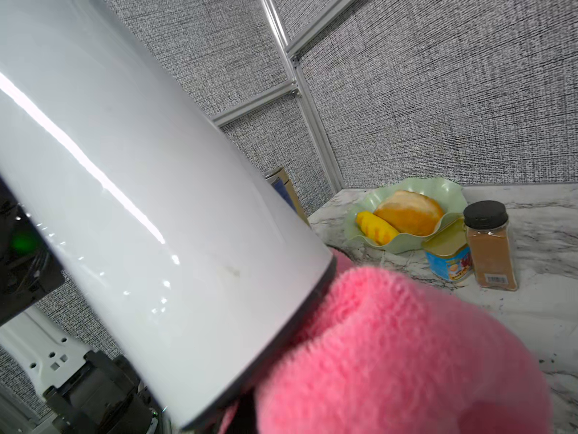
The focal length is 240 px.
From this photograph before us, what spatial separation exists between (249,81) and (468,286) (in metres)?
0.729

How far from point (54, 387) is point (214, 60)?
732 mm

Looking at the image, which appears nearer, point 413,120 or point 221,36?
point 413,120

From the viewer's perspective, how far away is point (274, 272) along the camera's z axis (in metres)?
0.062

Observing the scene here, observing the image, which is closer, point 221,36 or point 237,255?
point 237,255

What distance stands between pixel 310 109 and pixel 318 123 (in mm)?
52

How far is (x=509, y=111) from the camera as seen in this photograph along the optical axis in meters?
0.459

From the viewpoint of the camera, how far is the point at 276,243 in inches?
2.58

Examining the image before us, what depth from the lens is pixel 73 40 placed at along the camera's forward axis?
0.069 m

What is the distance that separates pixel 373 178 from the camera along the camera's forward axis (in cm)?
82.3

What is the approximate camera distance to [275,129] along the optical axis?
79.3cm

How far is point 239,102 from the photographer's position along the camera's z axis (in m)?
0.734

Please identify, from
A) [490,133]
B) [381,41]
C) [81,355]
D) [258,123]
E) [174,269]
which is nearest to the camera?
[174,269]

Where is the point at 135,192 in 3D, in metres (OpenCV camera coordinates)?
(-0.039, -0.006, 0.061)

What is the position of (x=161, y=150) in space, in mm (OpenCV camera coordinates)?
(-35, -17, 66)

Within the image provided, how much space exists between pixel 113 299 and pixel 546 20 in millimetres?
620

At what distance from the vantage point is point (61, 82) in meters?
0.065

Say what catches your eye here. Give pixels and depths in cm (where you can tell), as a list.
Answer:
- thermos (118, 186): 6.1 cm
- fluffy pink cloth (402, 357)
- spice jar (489, 245): 30.4 cm
- small can (446, 260): 36.1 cm
